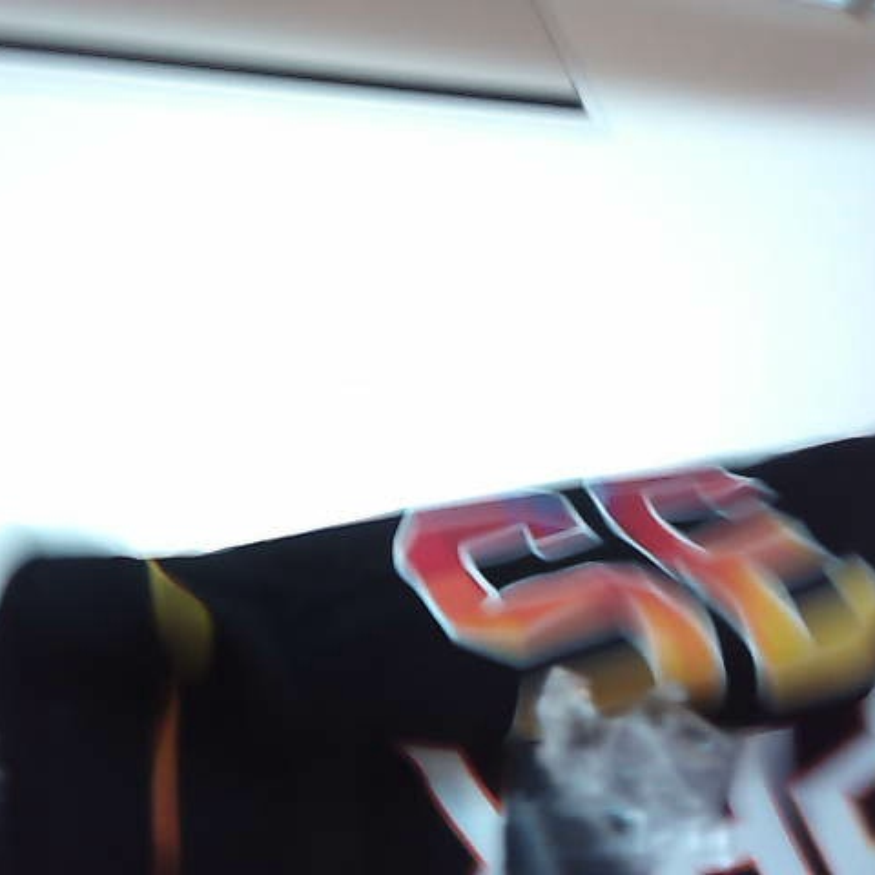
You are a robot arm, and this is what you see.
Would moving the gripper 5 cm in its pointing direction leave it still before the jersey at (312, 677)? yes
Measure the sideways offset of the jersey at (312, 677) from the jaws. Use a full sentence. Laterally, the jersey at (312, 677) lies away from the gripper tips by 0.4 cm right.
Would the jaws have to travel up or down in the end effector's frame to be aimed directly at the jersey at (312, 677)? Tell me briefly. It's down.
